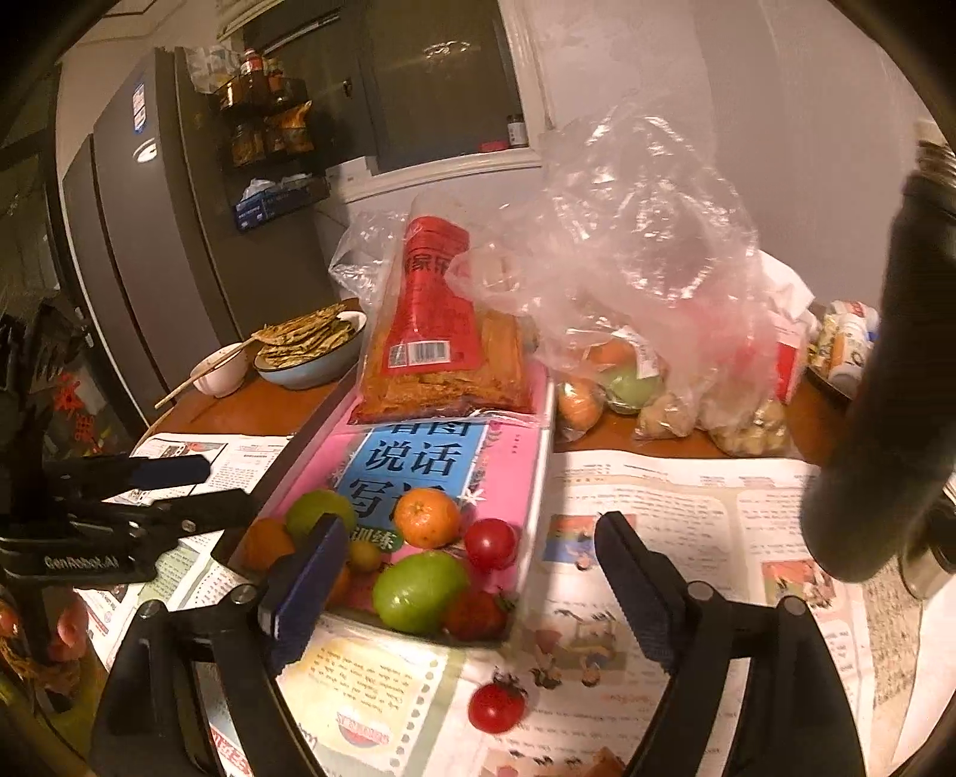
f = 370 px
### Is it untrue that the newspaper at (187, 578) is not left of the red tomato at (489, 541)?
Yes

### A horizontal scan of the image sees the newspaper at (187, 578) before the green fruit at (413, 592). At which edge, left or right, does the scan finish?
Right

